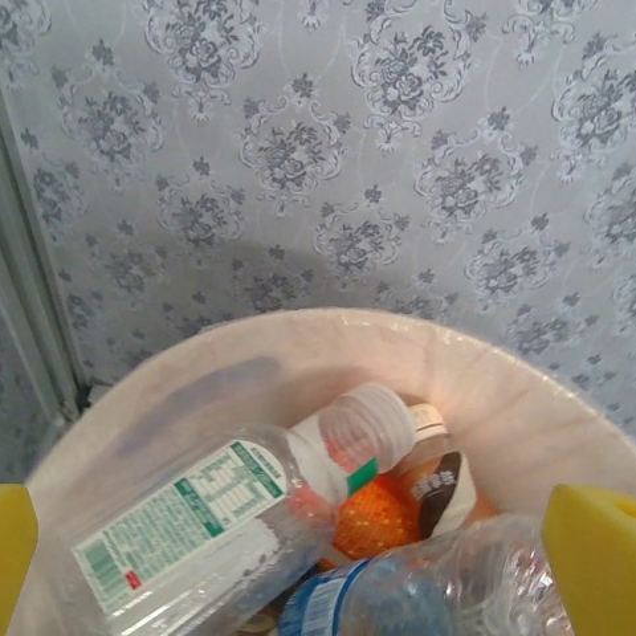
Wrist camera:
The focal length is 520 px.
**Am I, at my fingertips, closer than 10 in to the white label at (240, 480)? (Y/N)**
Y.

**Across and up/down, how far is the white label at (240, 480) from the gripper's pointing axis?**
0.7 in left and 2.8 in down.

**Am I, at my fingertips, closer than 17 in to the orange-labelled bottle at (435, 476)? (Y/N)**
Y.

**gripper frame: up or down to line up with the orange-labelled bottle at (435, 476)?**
Down.

